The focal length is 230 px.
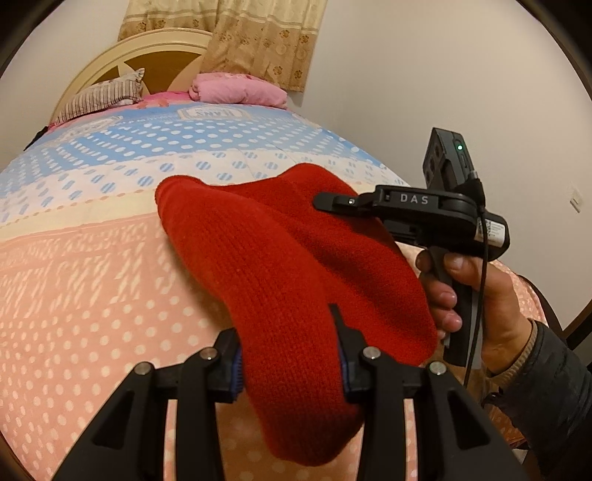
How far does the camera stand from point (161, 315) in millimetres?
172

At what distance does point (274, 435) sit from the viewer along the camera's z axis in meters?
0.07

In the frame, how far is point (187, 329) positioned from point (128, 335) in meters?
0.06

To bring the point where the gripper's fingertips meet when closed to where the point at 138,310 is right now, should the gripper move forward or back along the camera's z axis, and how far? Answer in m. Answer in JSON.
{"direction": "forward", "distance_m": 0.036}

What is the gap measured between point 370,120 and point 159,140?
1604mm

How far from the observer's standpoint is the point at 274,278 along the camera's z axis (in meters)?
0.09

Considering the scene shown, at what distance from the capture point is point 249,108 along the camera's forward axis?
0.96m

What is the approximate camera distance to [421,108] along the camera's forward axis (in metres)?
1.05

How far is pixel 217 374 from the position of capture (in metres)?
0.07

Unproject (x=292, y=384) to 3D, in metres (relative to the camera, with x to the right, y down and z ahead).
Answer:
(0.001, 0.047, 0.071)

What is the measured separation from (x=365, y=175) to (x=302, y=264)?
53.5cm

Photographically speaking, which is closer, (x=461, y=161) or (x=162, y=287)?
(x=461, y=161)

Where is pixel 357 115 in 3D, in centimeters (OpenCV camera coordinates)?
(57.4, -114.9, 159.5)

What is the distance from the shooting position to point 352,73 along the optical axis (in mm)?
1461

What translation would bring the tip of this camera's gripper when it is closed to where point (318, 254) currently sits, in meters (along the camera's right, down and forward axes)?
(0.020, -0.034, 0.019)

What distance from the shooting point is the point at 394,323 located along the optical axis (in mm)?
135

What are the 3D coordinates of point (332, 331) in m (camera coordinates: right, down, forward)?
(0.018, 0.032, 0.086)

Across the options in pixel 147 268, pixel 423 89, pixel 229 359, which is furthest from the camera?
pixel 423 89

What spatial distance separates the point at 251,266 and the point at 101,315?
172 millimetres

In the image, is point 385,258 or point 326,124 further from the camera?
point 326,124

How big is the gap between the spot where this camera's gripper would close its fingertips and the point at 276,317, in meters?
0.05

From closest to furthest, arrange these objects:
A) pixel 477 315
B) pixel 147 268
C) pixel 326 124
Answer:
pixel 477 315, pixel 147 268, pixel 326 124

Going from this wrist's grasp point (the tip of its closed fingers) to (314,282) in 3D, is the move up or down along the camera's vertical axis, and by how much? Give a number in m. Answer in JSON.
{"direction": "up", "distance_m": 0.021}

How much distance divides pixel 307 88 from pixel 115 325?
79.30 inches

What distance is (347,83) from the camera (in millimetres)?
1542

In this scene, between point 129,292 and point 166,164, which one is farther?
point 166,164
